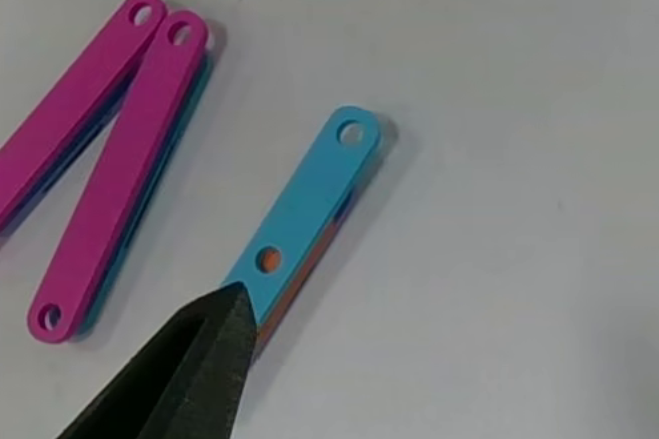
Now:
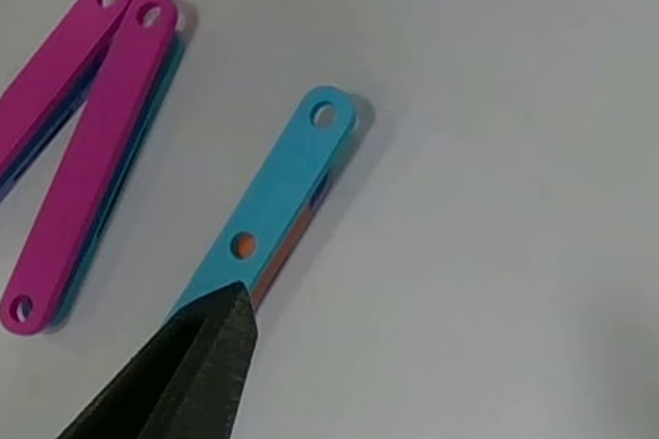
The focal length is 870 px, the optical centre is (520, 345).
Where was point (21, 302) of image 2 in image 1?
[49, 311]
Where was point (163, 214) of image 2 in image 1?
[189, 227]
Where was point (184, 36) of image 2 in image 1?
[213, 55]
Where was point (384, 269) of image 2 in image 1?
[403, 283]
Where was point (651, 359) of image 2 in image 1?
out of view
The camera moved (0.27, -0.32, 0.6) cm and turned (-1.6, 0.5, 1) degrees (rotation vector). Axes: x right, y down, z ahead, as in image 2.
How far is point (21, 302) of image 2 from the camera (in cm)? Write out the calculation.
Same point in image 1: (49, 311)
Lens distortion: small
Corrected for the turn = (49, 311) rotated by (1.6, -0.5, -1) degrees = (38, 295)
Parallax in x = 38 − 21 = 17 px
Pixels from centre = 38 − 520 = -482 px
Depth = (focal length × move right − pixels from centre × move ahead) ÷ parallax = (870 × 0.27 − (-482) × 0.6) ÷ 17 = (234.9 − (-289.2)) ÷ 17 = 524.1 ÷ 17 = 30.8 cm
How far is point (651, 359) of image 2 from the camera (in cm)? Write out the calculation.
Same point in image 1: out of view, so can't triangulate
Estimated depth ≈ 25.5 cm
